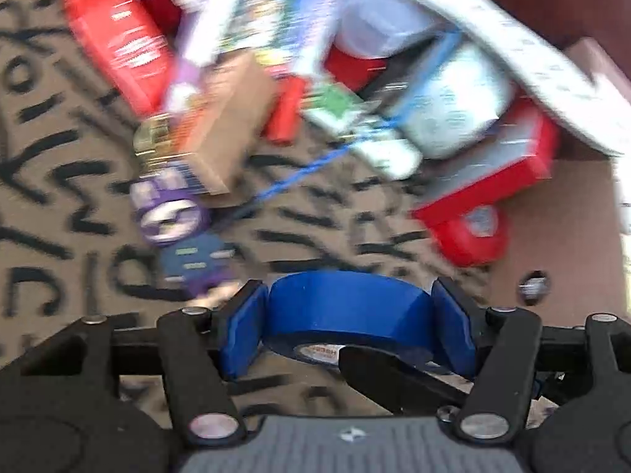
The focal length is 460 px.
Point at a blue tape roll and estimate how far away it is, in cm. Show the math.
Pixel: (317, 310)
Edges: (266, 318), (432, 318)
Span in the image = 432 − 266 = 166 px
Physical span ≈ 4.7 cm
Depth = focal length × physical span ÷ span in the image = 460 × 4.7 ÷ 166 = 13.0 cm
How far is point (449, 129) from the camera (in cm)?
28.4
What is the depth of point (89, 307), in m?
0.166
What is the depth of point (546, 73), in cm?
26.3
